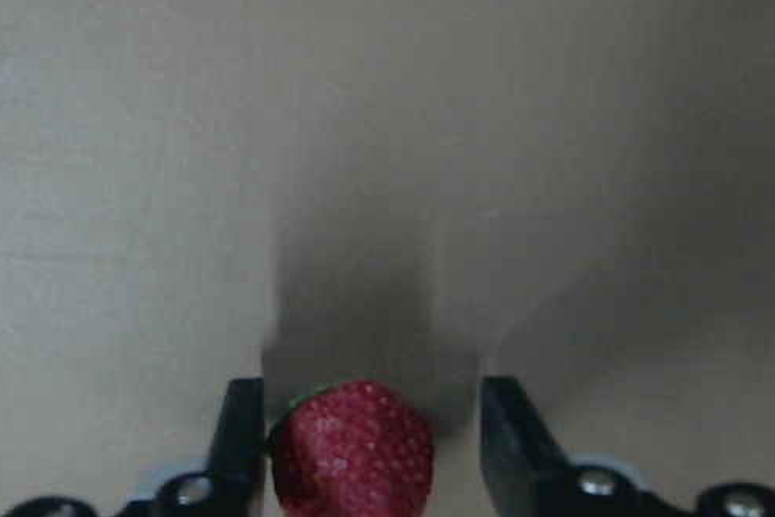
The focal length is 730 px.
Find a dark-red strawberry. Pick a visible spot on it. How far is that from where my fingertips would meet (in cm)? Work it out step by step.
Where the fingertips would meet: pixel (371, 420), depth ≈ 16.0 cm
Dark-red strawberry: pixel (350, 450), depth ≈ 13.4 cm
Forward = object depth - fingertip depth = 13.4 - 16.0 = -2.6 cm
Right of the fingertips ≈ -0.6 cm
Down from the fingertips ≈ -0.4 cm
Total distance = √(forward² + right² + down²) = √((-2.6)² + (-0.6)² + (-0.4)²) = 2.7 cm
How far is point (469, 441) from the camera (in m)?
0.160
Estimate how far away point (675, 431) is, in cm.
15.8
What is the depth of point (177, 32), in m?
0.144
